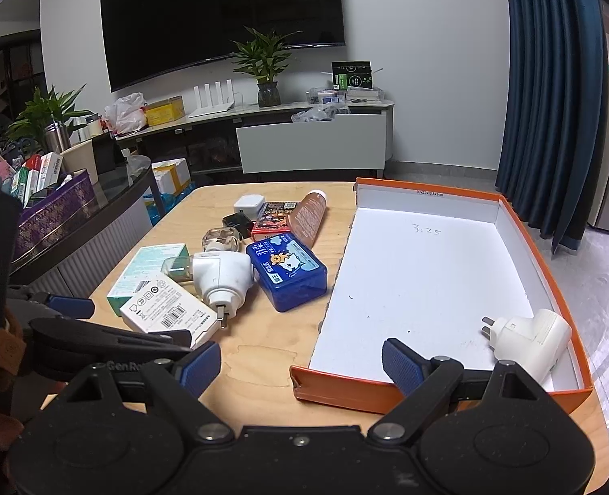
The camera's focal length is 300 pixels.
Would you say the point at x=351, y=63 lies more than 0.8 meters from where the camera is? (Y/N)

Y.

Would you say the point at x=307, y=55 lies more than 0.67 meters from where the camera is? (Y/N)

Y.

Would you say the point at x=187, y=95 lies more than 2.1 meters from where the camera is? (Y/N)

N.

